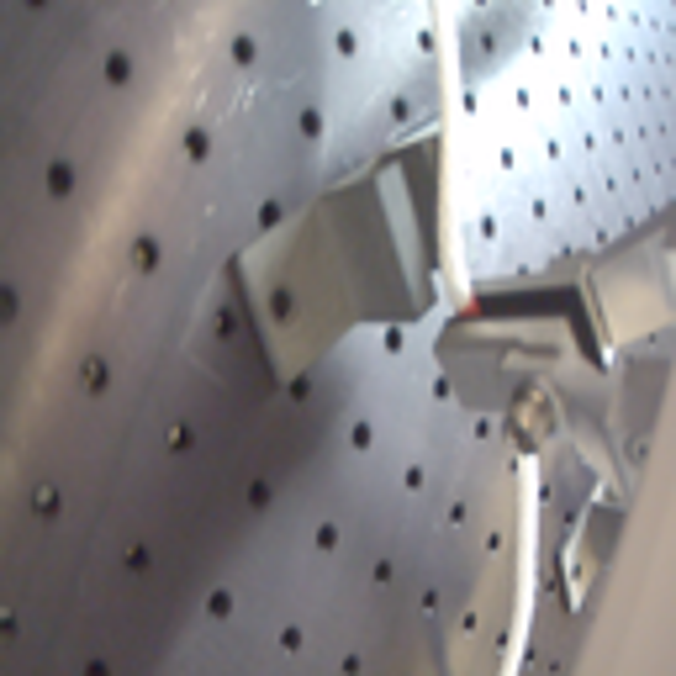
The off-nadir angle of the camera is 36°.
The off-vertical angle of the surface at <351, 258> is 1°.
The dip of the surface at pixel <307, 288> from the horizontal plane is 1°.
